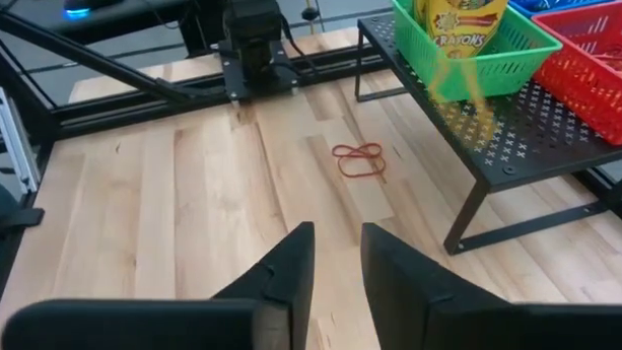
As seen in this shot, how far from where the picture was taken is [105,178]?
482 mm

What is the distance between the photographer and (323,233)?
0.400 m

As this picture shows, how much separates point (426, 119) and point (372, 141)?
103 mm

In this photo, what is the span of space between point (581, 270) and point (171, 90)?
0.610 m

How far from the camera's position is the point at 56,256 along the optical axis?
400 millimetres

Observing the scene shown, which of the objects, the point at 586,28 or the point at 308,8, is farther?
the point at 308,8

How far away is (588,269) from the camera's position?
1.154 ft

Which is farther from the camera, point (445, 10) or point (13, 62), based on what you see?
point (13, 62)

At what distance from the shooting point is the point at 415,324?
0.066 m

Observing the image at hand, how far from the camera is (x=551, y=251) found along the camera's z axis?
14.49 inches

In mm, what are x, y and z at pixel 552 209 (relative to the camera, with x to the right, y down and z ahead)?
(300, 43, 403)

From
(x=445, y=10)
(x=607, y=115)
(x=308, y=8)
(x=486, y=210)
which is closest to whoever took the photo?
(x=607, y=115)

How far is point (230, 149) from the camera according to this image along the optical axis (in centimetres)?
50.7

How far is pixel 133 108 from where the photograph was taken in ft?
1.873

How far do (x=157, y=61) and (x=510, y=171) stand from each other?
0.718 m

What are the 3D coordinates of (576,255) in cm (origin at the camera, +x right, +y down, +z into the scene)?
(29.9, 9.0, 36.4)

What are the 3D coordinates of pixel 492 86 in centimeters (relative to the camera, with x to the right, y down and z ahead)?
(17.8, -8.7, 32.1)

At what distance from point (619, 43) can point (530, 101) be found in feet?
0.412

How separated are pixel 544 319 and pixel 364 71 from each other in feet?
2.051

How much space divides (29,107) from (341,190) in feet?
1.611

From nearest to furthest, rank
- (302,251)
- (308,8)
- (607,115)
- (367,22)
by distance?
(302,251), (607,115), (367,22), (308,8)

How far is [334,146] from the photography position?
496 mm

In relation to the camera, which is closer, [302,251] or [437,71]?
[302,251]
